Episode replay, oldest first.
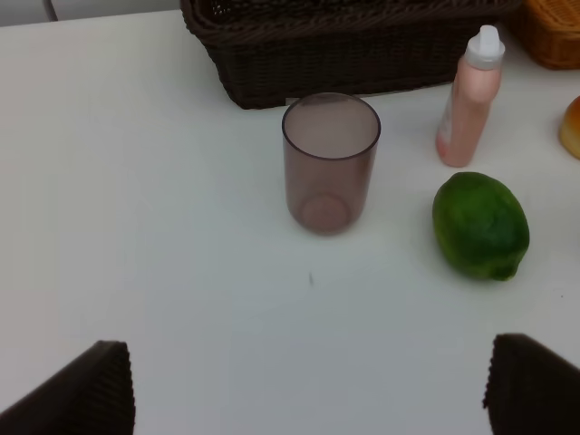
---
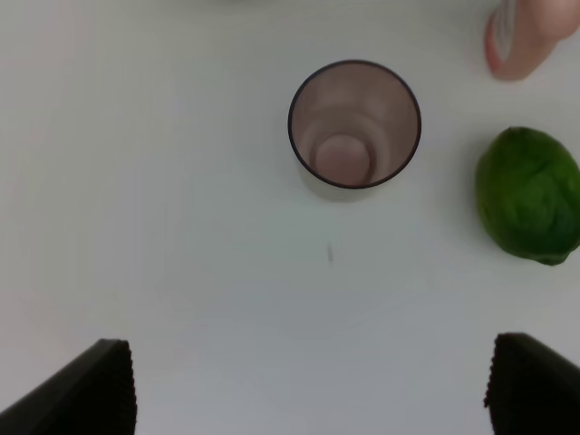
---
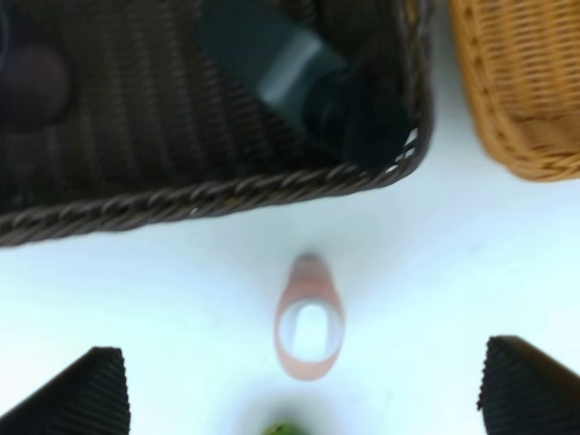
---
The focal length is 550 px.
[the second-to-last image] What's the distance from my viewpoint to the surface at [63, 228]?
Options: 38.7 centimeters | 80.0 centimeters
38.7 centimeters
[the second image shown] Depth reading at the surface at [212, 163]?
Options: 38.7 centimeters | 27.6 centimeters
38.7 centimeters
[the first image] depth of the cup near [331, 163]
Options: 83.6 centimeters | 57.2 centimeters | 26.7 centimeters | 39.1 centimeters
39.1 centimeters
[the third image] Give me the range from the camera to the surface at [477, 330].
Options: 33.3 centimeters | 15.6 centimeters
33.3 centimeters
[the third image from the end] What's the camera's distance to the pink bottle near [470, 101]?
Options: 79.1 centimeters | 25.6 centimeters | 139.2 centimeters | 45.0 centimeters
45.0 centimeters
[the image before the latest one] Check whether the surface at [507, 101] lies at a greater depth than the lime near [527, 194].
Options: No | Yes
Yes
